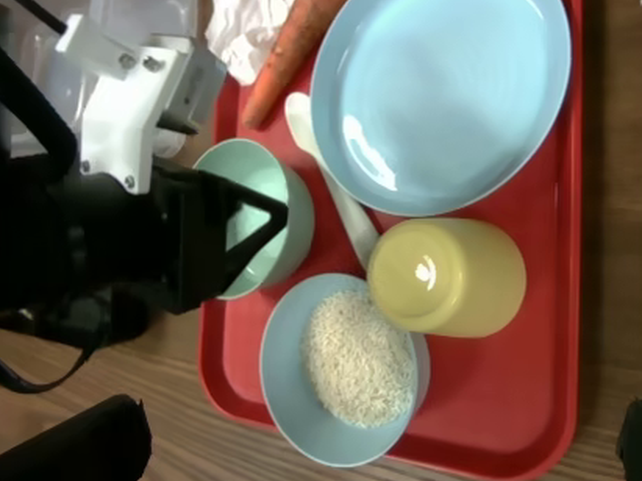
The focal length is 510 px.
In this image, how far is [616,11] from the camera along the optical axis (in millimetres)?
279

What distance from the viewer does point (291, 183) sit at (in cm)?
36.6

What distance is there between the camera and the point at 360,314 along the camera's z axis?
1.130 feet

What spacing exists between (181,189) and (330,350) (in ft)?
0.554

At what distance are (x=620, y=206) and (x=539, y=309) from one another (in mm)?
76

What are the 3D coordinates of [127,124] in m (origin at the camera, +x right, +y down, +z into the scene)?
(-0.088, -0.053, 0.243)

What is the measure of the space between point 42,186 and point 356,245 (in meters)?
0.199

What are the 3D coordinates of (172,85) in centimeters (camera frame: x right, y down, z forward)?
(-6.8, -7.2, 24.5)

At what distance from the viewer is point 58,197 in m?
0.225

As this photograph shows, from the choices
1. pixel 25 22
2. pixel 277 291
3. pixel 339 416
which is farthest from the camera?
pixel 25 22

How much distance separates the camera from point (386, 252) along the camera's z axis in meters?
0.261

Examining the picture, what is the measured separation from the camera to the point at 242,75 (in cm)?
41.8

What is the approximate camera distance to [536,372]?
11.34 inches

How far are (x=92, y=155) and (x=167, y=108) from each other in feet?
0.142

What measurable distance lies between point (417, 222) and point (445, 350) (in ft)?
0.369

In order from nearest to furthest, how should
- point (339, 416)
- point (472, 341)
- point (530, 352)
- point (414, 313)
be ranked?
point (414, 313) < point (530, 352) < point (472, 341) < point (339, 416)

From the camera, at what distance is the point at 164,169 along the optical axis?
0.260m

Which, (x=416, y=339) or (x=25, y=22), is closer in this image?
(x=416, y=339)

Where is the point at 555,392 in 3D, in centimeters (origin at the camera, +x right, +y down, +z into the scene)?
(13.6, 8.9, 28.0)

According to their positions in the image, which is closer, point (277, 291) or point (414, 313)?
point (414, 313)

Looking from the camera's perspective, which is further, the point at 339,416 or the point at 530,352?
the point at 339,416

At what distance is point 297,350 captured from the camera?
1.206ft

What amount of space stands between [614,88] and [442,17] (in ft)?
0.417
